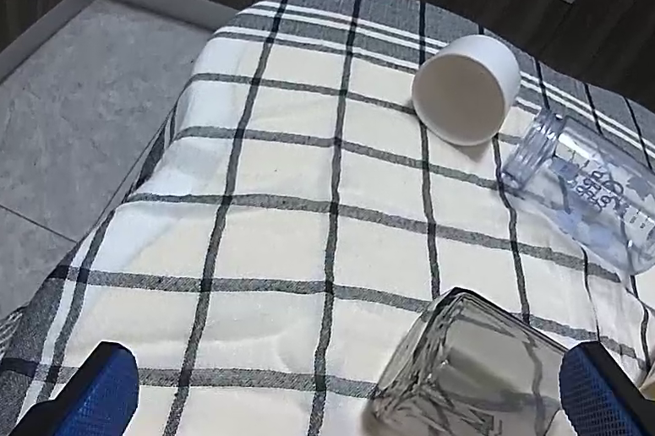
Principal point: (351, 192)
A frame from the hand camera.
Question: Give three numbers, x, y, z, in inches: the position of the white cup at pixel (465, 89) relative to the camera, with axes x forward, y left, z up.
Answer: (13.4, -3.1, 2.9)

